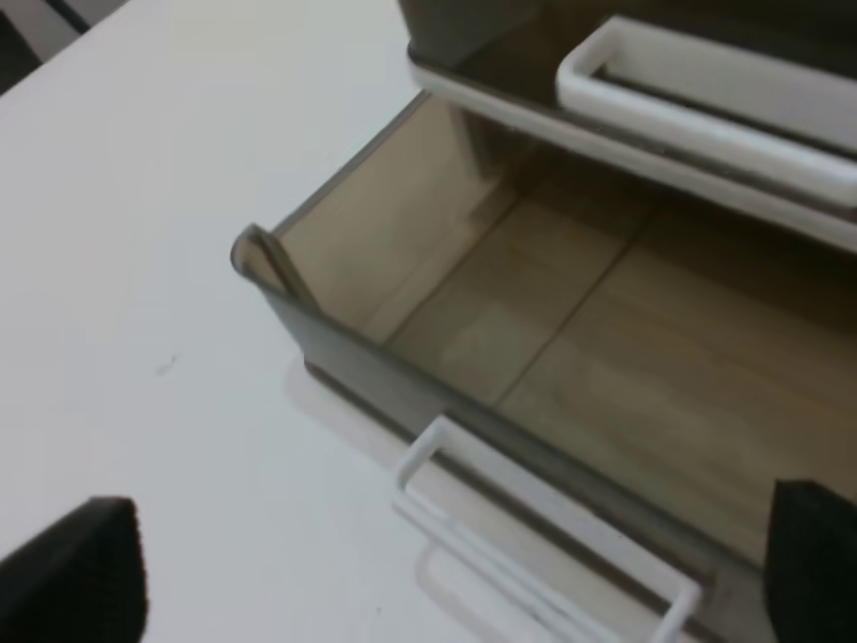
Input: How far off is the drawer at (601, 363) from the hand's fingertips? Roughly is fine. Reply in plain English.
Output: The distance from the fingertips to the drawer at (601, 363) is 25 cm.
